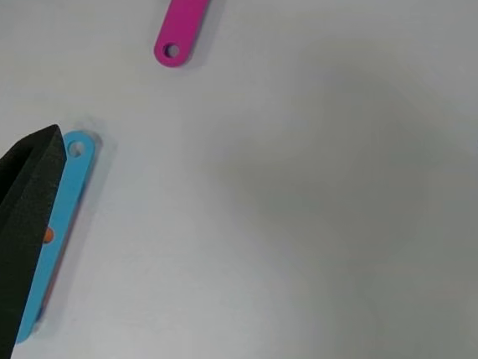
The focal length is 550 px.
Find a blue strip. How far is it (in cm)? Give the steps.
Pixel: (78, 142)
Edge pixels: (39, 315), (82, 132)
Size in the image = sqrt((82 - 39)^2 + (315 - 132)^2) = 188 px
Actual size ≈ 10.2 cm
Depth = focal length * actual size / size in the image = 550 * 10.2 / 188 = 29.8 cm
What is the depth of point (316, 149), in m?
0.316
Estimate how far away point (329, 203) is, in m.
0.310
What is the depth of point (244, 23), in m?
0.329
